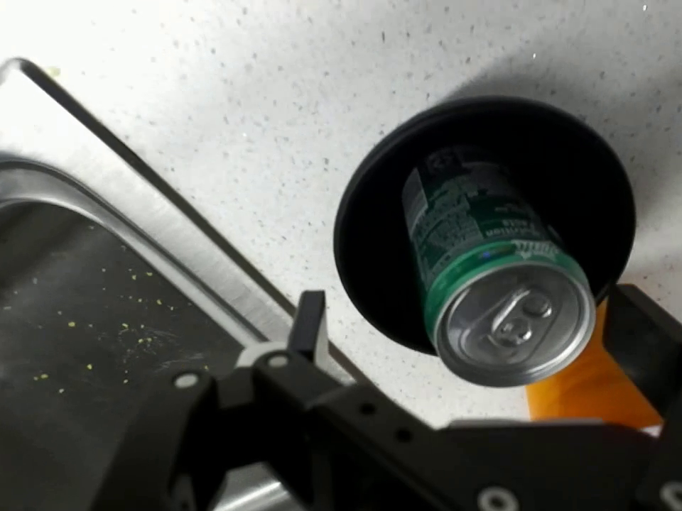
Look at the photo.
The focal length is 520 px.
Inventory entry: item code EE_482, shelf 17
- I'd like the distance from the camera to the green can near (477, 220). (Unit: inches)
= 7.3
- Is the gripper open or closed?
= It is open
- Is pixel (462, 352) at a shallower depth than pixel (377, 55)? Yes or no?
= yes
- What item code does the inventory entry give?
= The item code in the entry is EE_482.
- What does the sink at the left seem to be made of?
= Stainless steel
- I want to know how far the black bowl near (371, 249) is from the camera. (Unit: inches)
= 9.8
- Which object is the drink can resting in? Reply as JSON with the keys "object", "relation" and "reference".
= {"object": "drink can", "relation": "in", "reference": "black bowl"}
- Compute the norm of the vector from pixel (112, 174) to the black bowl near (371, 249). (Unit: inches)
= 5.4
